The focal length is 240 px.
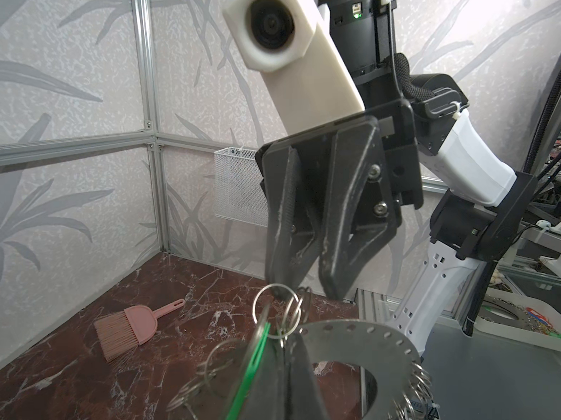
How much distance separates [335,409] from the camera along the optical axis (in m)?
0.48

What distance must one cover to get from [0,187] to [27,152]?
0.08m

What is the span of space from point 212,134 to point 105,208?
14.44 inches

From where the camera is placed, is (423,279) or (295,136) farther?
(423,279)

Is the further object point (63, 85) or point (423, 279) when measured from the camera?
point (63, 85)

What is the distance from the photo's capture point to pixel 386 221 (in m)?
0.14

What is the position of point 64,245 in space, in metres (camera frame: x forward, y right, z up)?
(0.612, -0.539, -0.084)

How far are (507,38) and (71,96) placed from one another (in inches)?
38.60

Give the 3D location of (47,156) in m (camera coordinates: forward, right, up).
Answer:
(0.509, -0.485, 0.105)

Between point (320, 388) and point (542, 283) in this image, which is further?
point (542, 283)

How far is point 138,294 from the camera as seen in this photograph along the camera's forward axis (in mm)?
696

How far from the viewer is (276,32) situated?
0.11m

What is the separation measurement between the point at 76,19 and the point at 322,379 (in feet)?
3.06

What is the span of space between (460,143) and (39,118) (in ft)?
2.51

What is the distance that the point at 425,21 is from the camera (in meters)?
0.54

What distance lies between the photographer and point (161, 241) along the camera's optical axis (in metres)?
0.92

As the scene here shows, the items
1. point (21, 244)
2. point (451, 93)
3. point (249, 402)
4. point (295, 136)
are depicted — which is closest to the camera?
point (249, 402)

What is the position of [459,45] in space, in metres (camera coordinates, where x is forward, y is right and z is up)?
(0.532, 0.401, 0.346)

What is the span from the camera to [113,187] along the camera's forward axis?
71.6 centimetres

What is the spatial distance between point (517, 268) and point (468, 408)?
0.79 metres

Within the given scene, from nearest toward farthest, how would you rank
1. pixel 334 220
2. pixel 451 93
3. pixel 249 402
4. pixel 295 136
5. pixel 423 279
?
1. pixel 249 402
2. pixel 334 220
3. pixel 295 136
4. pixel 451 93
5. pixel 423 279

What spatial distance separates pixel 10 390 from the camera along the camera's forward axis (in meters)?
0.46

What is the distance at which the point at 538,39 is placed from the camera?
0.49 metres
